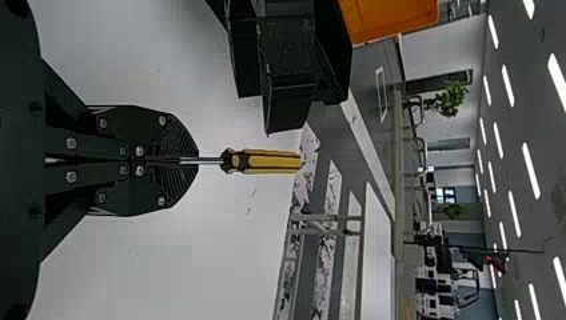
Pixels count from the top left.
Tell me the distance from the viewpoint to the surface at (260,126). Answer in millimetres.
563 mm
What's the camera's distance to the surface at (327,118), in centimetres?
320.5 cm
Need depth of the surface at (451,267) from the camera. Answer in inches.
351.6 in
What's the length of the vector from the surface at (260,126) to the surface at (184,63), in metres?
0.194 m
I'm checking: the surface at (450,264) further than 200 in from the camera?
yes
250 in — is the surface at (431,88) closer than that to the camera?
no
